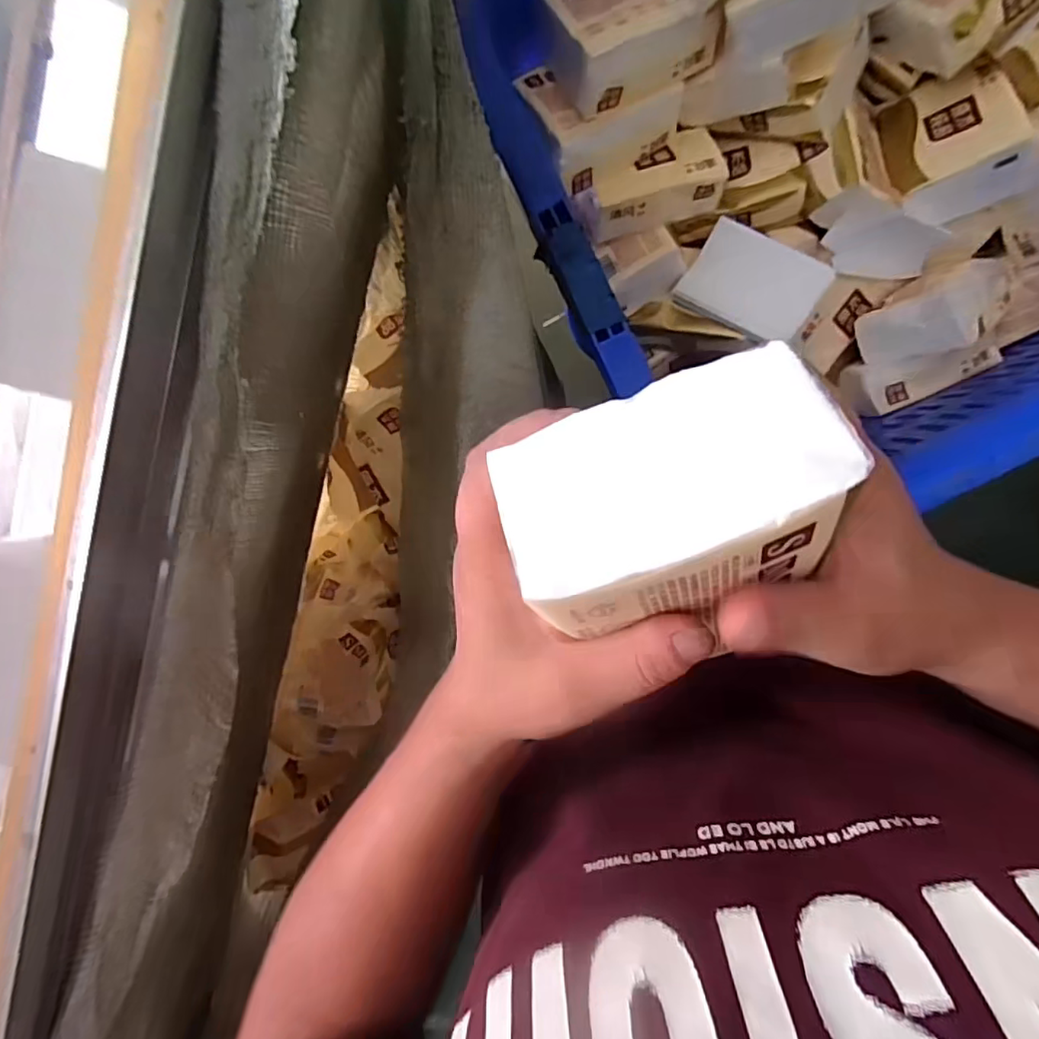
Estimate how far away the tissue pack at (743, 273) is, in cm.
54.5
